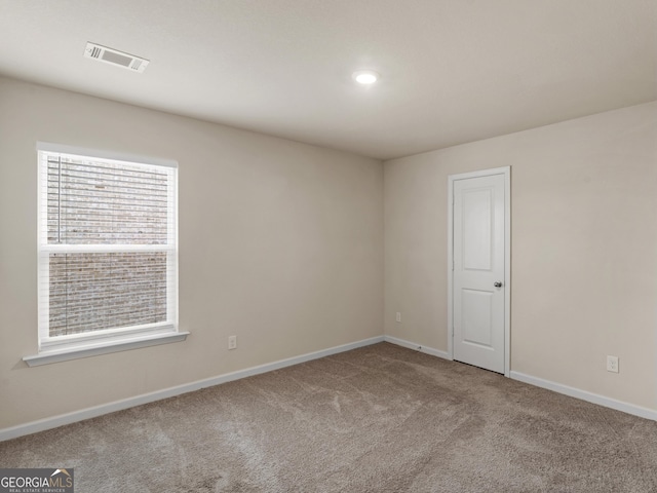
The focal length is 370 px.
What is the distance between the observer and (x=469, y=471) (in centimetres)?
220

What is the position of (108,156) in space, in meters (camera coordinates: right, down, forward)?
(-1.71, -0.70, 2.90)

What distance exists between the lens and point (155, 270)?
3.22 meters

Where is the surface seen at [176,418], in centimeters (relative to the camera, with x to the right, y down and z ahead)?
(-116, 131, 284)

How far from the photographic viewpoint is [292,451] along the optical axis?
7.93ft

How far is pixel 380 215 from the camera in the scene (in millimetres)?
5004

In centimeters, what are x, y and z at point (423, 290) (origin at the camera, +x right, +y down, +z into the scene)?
(116, 53, 457)

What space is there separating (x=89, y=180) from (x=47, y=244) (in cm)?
56

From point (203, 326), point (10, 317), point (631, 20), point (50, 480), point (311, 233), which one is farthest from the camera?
point (311, 233)

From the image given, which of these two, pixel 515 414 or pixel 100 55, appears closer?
pixel 100 55

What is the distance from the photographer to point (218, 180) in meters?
3.49

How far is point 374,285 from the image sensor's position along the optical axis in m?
4.95

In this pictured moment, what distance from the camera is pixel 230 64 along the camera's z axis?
2285mm

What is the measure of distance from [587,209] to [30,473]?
4386mm

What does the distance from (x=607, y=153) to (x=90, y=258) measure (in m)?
4.22

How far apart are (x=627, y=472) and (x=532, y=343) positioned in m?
1.44

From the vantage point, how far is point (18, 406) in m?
2.57

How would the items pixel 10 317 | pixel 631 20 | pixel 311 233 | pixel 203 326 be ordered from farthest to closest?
pixel 311 233 → pixel 203 326 → pixel 10 317 → pixel 631 20

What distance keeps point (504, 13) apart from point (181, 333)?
3.20m

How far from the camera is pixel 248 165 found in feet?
12.2

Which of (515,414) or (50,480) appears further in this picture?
(515,414)

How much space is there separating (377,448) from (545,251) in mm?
2349
